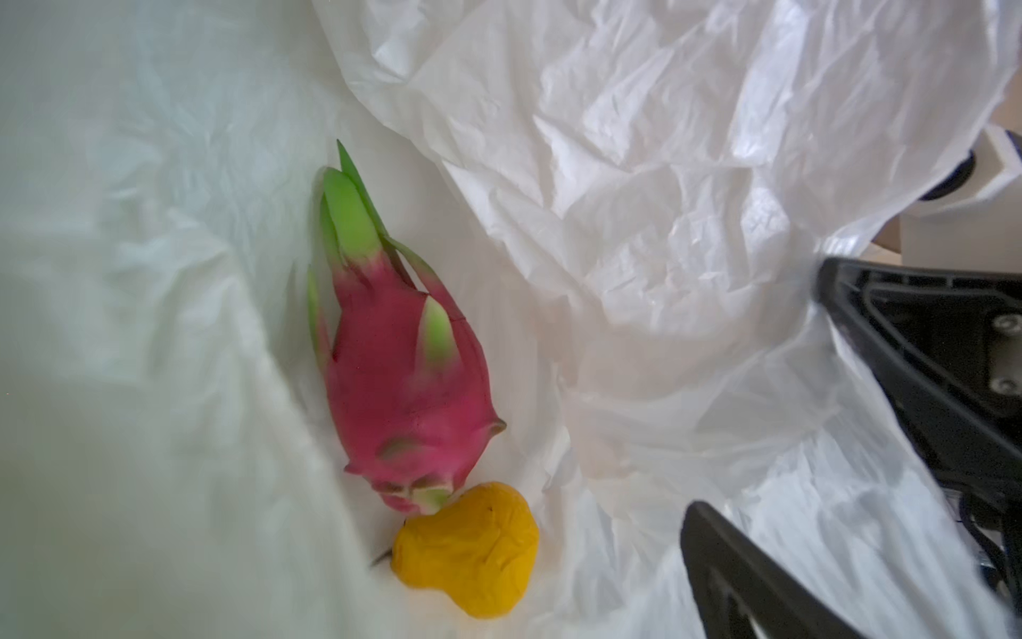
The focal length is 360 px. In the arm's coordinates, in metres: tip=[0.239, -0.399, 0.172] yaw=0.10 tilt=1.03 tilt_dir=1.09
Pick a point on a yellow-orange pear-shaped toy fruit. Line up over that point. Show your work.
Yellow-orange pear-shaped toy fruit: pixel (448, 560)
Where the gripper would land: (323, 487)
Offset right in the image ≈ 0.063 m
Offset up in the image ≈ -0.037 m
Image right, in the arm's axes = (cos(yaw), sin(yaw)) = (cos(0.10), sin(0.10)) = (0.995, 0.100)
Image up, in the arm's axes = (-sin(yaw), cos(yaw)) = (-0.100, 0.995)
Move = offset right · image right + offset up · image up = 0.063 · (0.995, 0.100) + (-0.037) · (-0.100, 0.995) = (0.066, -0.031) m
Goal = tip + move = (0.239, -0.399) + (0.066, -0.031) = (0.305, -0.430) m
Length of the move = √(0.066² + (-0.031)²) = 0.073 m
Already lined up (within 0.02 m)? 0.073 ≥ 0.02, so no
